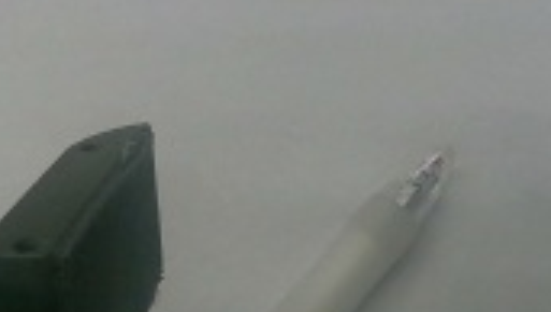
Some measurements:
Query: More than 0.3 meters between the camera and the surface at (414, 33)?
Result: No.
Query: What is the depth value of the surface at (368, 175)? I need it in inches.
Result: That's 5.5 inches.
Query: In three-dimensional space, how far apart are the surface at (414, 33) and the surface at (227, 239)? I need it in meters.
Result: It's about 0.062 meters.
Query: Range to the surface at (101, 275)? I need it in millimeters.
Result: Around 81 millimeters.
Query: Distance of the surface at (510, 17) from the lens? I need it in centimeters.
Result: It's about 15.3 centimeters away.
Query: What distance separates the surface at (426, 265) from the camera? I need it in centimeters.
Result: Roughly 13.1 centimeters.
